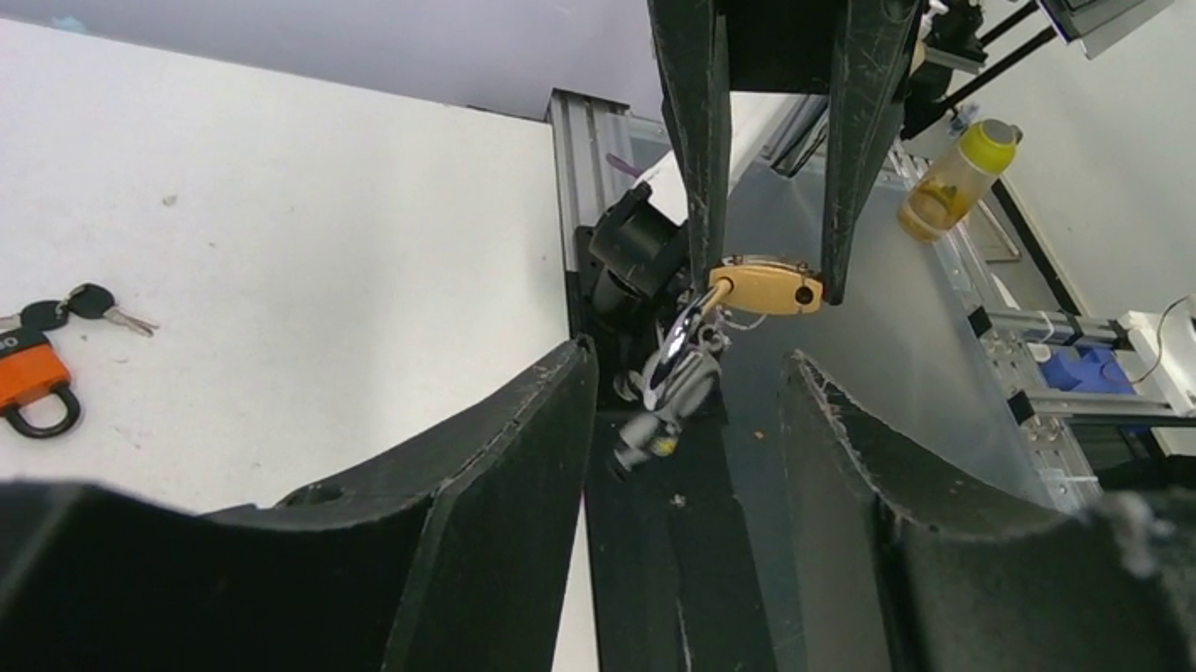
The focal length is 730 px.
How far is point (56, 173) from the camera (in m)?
0.548
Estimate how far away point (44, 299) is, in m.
0.490
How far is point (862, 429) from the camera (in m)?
0.097
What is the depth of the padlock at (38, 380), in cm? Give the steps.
True span ≈ 6.8 cm
Edge pixels: (38, 331), (38, 438)
Apparent span = 438 − 331 = 107 px
Distance = focal length × true span ÷ apparent span = 730 × 6.8 ÷ 107 = 46.4 cm
